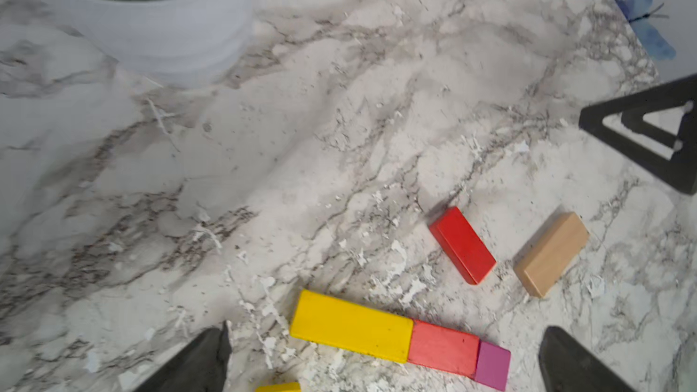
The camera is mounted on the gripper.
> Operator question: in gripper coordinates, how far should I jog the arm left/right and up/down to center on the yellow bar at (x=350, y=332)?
left 0.019 metres, then down 0.123 metres
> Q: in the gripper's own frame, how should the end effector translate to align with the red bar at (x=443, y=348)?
right 0.053 metres, then down 0.151 metres
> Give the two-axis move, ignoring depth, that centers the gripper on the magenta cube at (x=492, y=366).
right 0.096 metres, then down 0.173 metres
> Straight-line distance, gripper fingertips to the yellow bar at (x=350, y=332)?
0.156 metres
